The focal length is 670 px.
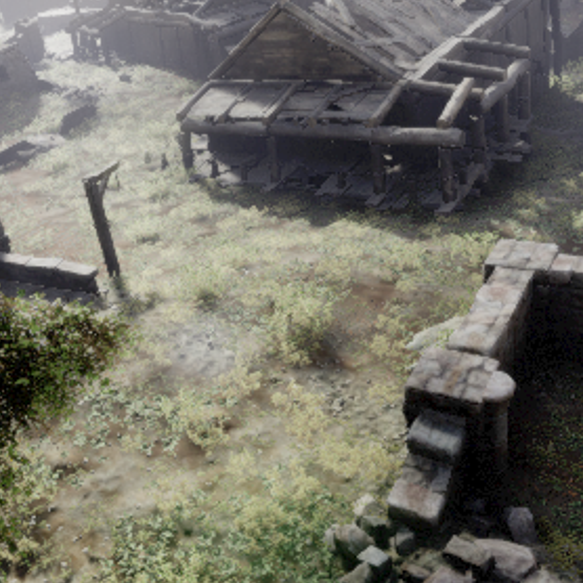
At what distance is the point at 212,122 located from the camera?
26.6m

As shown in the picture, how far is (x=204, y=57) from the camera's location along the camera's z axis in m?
38.2

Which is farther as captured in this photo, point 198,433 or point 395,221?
point 395,221

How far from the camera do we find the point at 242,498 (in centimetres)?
1300

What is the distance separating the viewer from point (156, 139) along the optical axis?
103ft

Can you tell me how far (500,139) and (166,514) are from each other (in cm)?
1933

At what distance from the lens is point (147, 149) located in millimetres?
30538

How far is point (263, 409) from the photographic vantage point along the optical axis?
15082mm

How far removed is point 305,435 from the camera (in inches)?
571

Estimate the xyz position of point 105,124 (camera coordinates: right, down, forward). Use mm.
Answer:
(-9716, -8769, 33372)

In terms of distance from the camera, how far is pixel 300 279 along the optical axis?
61.9 feet

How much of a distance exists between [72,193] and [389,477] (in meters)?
19.2

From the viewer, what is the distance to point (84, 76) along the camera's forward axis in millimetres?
40275

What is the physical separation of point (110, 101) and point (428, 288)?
23.8m

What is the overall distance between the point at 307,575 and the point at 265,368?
5506 mm

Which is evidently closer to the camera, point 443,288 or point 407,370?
point 407,370

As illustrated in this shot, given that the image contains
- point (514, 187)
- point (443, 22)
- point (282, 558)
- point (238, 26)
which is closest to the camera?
point (282, 558)

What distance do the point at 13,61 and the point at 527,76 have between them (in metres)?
26.3

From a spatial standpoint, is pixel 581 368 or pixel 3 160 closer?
pixel 581 368

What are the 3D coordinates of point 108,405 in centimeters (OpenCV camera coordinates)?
(-410, 250, 1461)

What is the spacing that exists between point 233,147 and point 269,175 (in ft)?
11.3

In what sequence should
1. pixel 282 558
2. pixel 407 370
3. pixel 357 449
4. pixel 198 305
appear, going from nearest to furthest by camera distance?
pixel 282 558
pixel 357 449
pixel 407 370
pixel 198 305

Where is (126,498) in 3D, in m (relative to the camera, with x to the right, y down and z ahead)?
(-3.21, 3.92, 12.88)
